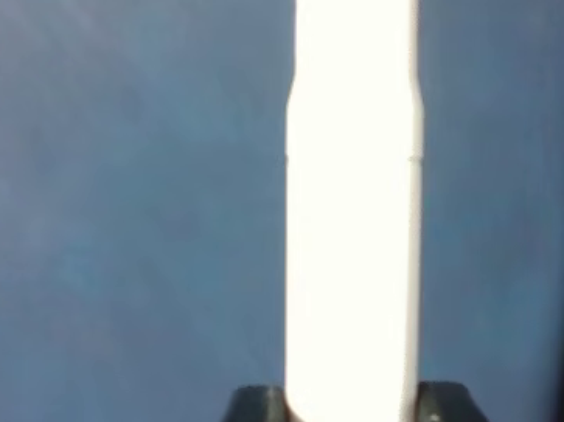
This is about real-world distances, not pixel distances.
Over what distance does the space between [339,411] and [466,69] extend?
96mm

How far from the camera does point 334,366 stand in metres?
0.11

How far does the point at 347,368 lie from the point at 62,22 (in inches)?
4.99

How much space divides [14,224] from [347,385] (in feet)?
0.43

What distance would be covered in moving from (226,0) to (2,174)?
0.216ft

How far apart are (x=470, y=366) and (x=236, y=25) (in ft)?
0.28

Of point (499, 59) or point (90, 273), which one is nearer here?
point (499, 59)

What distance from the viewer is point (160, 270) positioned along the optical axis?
0.685ft

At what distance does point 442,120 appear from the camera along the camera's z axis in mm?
187

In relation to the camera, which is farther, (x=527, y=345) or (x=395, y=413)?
(x=527, y=345)

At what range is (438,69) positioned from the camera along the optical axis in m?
0.18

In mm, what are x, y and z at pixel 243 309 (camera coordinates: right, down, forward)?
(-8, 21, 204)

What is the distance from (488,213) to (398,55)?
8.4 centimetres

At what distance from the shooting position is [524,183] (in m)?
0.18

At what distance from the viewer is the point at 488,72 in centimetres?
18.3

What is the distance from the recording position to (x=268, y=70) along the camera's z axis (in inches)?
7.67

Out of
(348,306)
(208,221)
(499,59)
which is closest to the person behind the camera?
(348,306)

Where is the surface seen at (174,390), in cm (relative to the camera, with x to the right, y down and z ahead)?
(-2.4, 4.0, 21.2)

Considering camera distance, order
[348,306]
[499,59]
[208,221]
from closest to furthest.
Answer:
[348,306], [499,59], [208,221]

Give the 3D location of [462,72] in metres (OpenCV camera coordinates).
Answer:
(0.035, -0.027, 0.184)

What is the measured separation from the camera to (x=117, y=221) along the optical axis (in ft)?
0.69

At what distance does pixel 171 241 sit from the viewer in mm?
207

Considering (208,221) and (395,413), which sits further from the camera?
(208,221)
